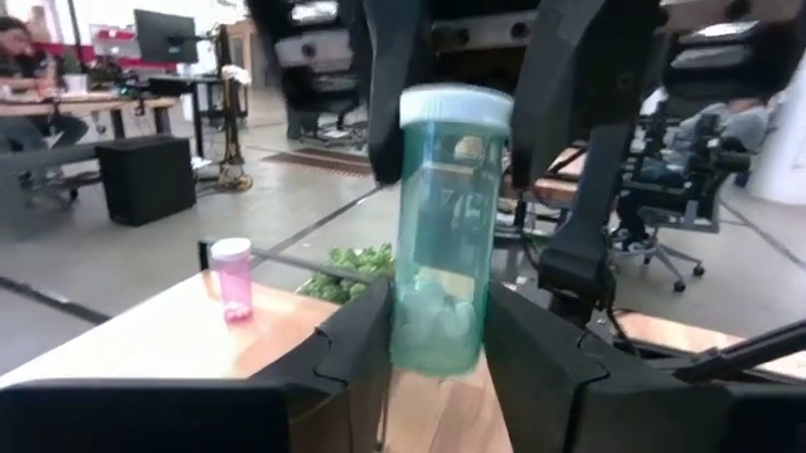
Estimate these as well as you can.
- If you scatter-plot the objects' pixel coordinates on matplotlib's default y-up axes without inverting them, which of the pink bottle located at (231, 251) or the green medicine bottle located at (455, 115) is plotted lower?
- the green medicine bottle
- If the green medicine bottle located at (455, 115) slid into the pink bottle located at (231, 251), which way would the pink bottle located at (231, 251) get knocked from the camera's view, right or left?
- left
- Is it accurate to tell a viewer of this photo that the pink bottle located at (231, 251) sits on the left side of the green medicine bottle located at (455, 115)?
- yes
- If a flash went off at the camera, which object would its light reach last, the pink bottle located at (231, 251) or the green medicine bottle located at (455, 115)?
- the pink bottle
